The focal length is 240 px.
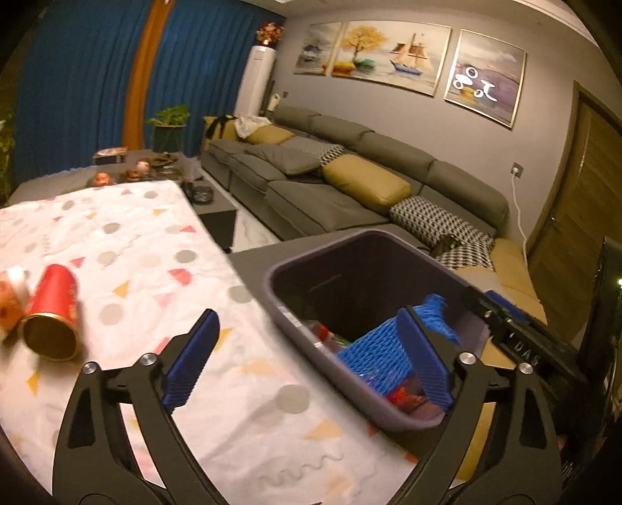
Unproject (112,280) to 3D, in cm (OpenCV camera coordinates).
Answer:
(-23.4, 3.9, 21.0)

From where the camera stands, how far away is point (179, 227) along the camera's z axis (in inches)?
13.46

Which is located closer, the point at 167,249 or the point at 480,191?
the point at 167,249

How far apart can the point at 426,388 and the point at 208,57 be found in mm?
3493

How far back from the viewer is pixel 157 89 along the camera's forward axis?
194.6 centimetres

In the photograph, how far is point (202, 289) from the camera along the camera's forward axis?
253 mm

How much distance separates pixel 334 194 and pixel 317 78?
5.564 ft

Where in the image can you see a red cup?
(52, 311)

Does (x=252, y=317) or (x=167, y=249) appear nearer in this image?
(x=252, y=317)

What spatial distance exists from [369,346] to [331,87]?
264.7cm

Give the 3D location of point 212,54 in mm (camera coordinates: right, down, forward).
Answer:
(-1242, -2499, 2109)

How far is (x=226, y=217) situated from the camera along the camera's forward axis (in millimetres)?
965

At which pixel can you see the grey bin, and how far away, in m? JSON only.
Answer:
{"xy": [295, 330], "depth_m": 0.203}

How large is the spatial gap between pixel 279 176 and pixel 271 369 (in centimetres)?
153.7

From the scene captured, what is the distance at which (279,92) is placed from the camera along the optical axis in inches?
106.81

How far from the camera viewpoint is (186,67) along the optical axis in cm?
201.1

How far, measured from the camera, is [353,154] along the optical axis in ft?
6.168

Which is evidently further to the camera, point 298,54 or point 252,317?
point 298,54

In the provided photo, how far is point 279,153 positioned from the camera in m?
1.773
